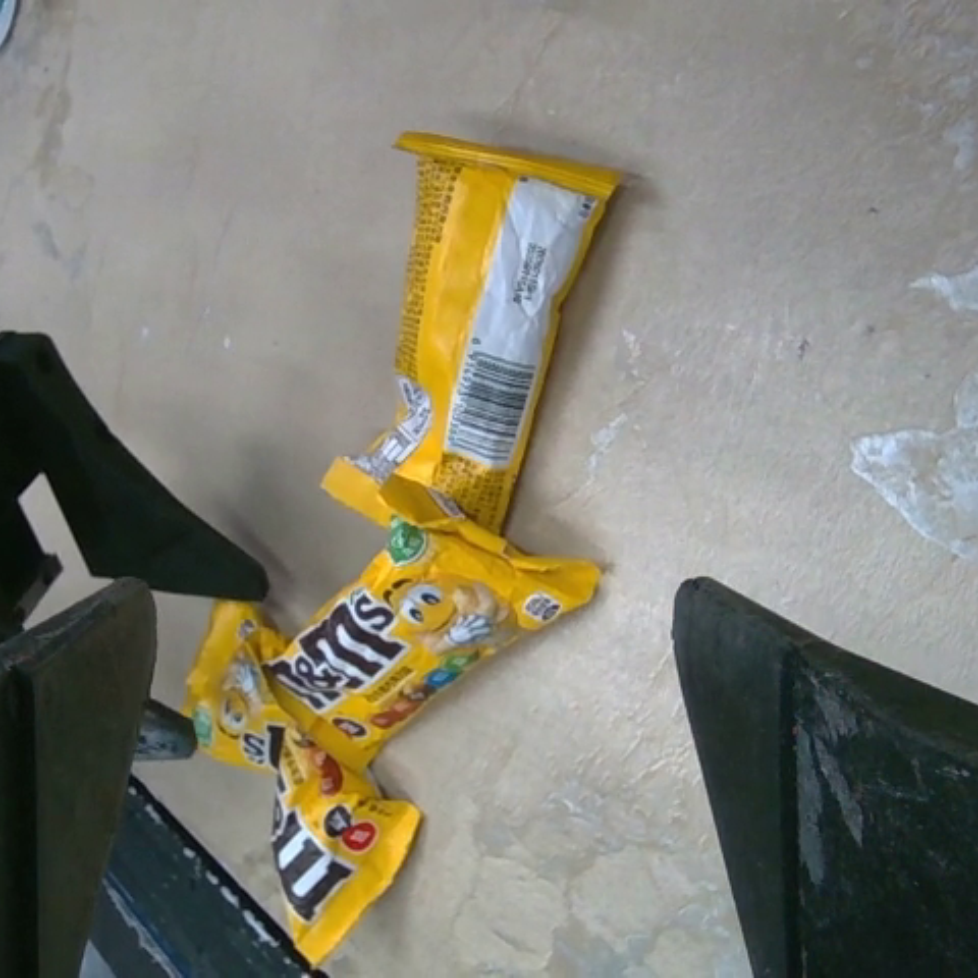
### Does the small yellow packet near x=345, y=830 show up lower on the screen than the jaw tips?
Yes

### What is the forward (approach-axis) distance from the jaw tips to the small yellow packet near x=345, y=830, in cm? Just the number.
2.0

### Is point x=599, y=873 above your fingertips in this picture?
No

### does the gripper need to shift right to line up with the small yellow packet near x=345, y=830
No

